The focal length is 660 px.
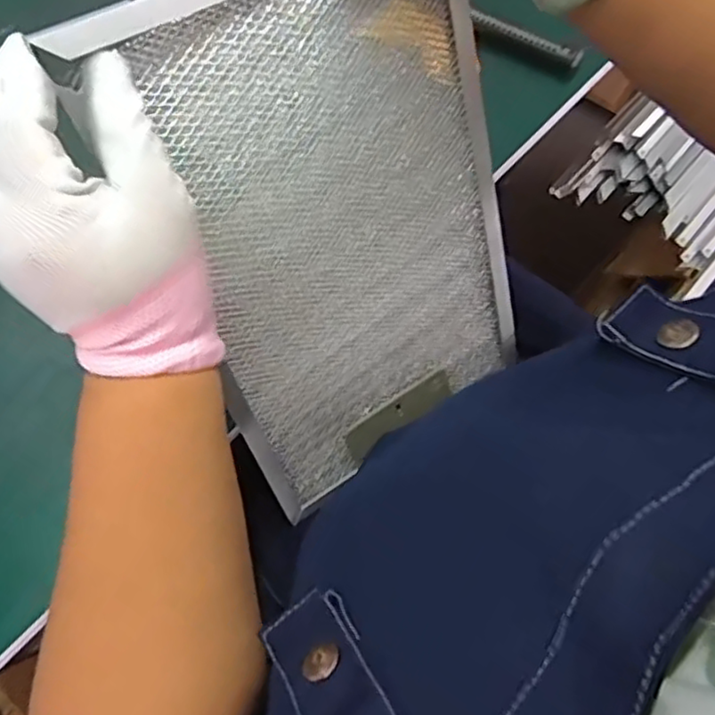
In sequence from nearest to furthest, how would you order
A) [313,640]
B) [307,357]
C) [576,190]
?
[313,640] < [307,357] < [576,190]

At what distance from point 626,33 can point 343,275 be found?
18.8cm

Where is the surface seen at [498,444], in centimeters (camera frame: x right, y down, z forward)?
(5.2, 3.2, 26.6)

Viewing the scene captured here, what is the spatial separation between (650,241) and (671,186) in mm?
95

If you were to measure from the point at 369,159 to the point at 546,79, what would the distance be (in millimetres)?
223

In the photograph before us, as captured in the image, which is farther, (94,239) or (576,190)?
(576,190)

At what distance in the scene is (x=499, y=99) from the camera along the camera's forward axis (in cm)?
51.6

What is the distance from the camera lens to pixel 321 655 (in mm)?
242

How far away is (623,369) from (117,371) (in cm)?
20.0

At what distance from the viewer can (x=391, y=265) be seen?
1.325ft

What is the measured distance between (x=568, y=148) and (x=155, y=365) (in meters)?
0.803

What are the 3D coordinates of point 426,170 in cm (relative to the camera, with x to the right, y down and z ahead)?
(3.9, -10.9, 37.7)

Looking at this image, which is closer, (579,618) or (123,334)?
(579,618)

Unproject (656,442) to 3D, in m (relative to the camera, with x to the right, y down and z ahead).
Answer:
(0.098, 0.027, 0.237)

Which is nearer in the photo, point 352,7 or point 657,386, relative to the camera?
point 657,386

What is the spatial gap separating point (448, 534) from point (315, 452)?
0.692 feet

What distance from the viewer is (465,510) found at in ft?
0.840

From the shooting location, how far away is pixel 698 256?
0.653 m

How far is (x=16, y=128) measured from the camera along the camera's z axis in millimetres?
214

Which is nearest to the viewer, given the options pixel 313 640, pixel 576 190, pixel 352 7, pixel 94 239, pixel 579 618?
pixel 579 618

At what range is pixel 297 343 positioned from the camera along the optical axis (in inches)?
15.50

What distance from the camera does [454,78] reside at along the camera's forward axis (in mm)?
348

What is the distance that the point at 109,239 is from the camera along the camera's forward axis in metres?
0.229
